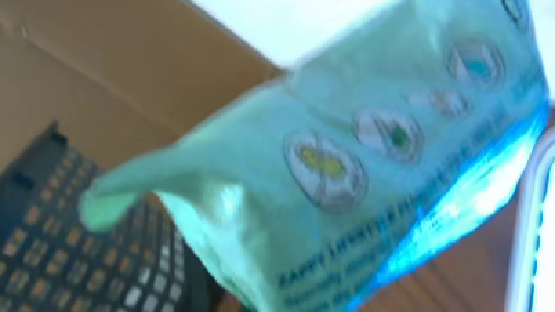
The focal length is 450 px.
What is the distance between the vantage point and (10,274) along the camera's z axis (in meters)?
0.44

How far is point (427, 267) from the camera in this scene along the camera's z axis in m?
0.31

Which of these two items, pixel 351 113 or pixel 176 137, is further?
pixel 176 137

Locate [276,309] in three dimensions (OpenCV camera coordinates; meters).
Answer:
(0.000, 0.023, 0.067)

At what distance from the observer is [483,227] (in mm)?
287

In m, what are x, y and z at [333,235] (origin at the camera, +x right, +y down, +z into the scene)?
(0.009, 0.013, 0.071)

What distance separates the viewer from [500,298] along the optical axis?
0.25 metres

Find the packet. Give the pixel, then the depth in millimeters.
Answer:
(394, 163), 79 millimeters

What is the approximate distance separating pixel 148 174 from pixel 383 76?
1.91 inches

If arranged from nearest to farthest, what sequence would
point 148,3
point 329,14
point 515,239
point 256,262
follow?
point 256,262, point 515,239, point 329,14, point 148,3

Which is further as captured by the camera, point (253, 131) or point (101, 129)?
point (101, 129)

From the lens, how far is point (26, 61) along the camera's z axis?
786 millimetres

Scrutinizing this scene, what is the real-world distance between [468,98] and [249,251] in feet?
0.17

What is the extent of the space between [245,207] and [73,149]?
0.48m

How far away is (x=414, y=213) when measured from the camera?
7.6cm

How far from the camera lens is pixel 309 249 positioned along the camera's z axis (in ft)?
0.23

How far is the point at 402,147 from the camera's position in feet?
0.26

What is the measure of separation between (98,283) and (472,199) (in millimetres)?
487
